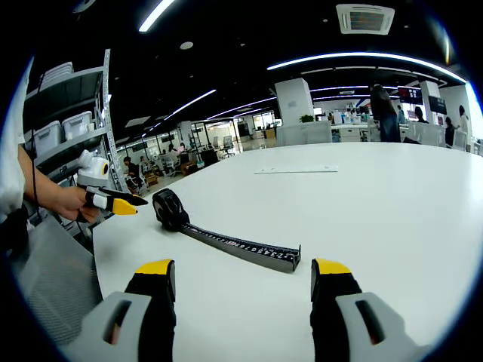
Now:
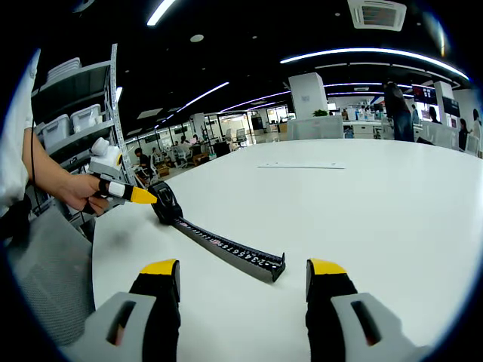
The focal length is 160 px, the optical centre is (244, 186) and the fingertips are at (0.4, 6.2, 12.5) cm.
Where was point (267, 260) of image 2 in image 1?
[285, 253]
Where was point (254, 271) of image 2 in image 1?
[274, 264]
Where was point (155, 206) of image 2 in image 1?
[160, 213]
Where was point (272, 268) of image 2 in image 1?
[291, 259]
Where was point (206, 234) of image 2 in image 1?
[220, 237]
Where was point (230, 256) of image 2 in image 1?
[249, 254]
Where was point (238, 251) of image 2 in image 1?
[256, 249]
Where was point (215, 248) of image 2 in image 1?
[232, 249]
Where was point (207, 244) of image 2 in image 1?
[223, 246]
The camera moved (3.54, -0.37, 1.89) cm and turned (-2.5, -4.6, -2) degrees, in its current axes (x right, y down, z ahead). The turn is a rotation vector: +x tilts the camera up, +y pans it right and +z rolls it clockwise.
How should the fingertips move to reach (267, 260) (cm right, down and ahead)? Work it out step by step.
Match in image 1: (285, 253)
Lens distortion: small
Corrected for the turn = (285, 253) rotated by (2.5, 4.6, 2) degrees = (296, 248)
Shift in x = 296 - 267 = 29 px
Pixels from centre = 296 - 244 = 52 px
Depth = (focal length · move right - pixels from centre · move ahead) / shift = (160 · 3.54 - 52 · 1.89) / 29 = (566.4 - 98.28) / 29 = 468.12 / 29 = 16.1 cm
Right of the camera ≈ 2.5 cm
Down from the camera ≈ 8.1 cm
Offset = (right, down, depth) - fingertips = (2.5, 8.1, 16.1) - (0.4, 6.2, 12.5) = (2.1, 1.9, 3.6) cm
Between the fingers? no
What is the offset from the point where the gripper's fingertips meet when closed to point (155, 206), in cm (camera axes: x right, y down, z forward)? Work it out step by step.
Match in image 1: (160, 213)
Lens distortion: too large to triangulate
Depth by eye ≈ 30.7 cm
Right of the camera ≈ -19.4 cm
Down from the camera ≈ 4.3 cm
Offset = (right, down, depth) - fingertips = (-19.4, 4.3, 30.7) - (0.4, 6.2, 12.5) = (-19.8, -1.9, 18.2) cm
Between the fingers? no
